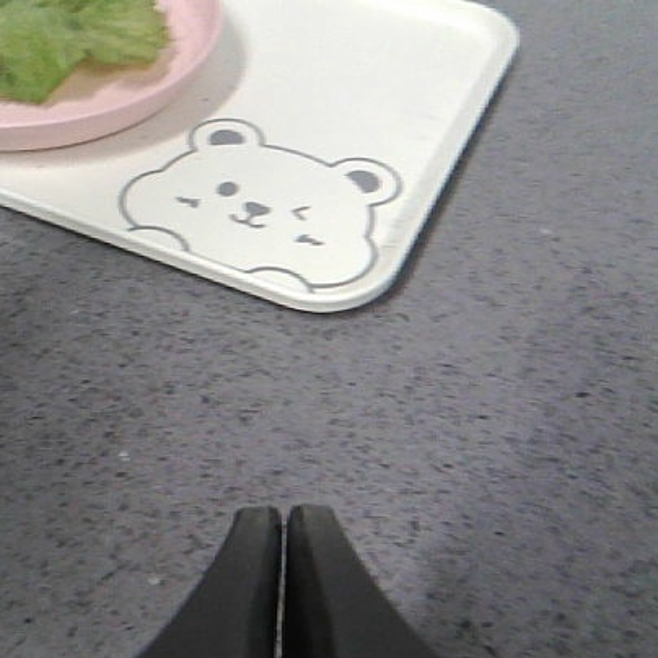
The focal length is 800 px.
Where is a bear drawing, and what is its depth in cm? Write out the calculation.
Position in the image: (241, 202)
Edges: (155, 169), (370, 234)
Size in pixels = sqrt((370 - 155)^2 + (234 - 169)^2) = 225 px
True size: about 10.2 cm
Distance = focal length * true size / size in pixels = 800 * 10.2 / 225 = 36.3 cm
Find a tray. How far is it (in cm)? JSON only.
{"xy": [284, 183], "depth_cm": 36.1}
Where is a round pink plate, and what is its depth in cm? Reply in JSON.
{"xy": [96, 105], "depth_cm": 38.7}
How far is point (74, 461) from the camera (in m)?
0.261
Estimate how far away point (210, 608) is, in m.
0.086
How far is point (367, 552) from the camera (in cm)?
24.4
